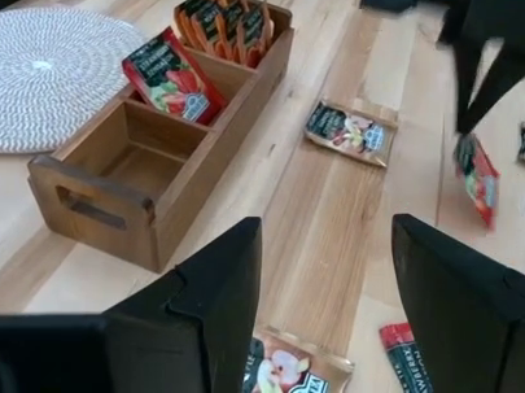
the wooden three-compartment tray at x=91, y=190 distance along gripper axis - 11 cm
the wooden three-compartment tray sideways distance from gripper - left by 12 cm
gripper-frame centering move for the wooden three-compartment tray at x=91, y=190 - left by 12 cm, down by 3 cm
